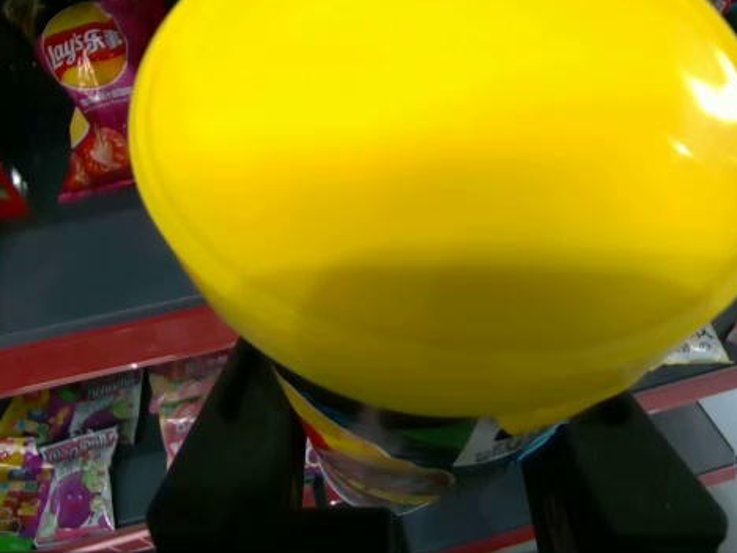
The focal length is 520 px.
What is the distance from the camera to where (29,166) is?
541mm

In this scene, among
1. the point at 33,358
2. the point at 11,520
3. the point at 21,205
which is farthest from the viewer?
the point at 11,520

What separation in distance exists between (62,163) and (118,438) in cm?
41.7

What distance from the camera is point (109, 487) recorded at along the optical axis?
69.3cm

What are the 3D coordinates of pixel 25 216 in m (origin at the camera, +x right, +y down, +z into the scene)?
(-0.337, -0.059, 0.498)

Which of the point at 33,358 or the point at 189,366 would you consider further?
the point at 189,366

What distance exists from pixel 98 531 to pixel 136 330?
1.462 feet

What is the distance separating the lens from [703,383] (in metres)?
0.81

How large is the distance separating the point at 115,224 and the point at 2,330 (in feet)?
0.44

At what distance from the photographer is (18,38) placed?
48.5 centimetres

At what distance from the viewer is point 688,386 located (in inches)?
31.73

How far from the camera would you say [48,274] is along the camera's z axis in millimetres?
436

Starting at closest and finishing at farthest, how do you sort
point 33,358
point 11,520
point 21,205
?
point 33,358 → point 21,205 → point 11,520

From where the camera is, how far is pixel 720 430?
1.14 m

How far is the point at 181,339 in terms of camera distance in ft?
1.32

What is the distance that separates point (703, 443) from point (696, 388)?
420mm

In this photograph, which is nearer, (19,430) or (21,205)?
(21,205)

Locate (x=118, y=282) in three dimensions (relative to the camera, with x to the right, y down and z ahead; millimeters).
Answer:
(-209, 6, 424)

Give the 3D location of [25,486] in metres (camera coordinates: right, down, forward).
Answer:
(-0.486, 0.298, 0.708)

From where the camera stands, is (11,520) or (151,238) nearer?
(151,238)

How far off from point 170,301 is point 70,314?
0.266 ft

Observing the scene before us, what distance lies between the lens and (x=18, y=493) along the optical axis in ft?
2.30

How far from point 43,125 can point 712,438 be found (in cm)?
136.8
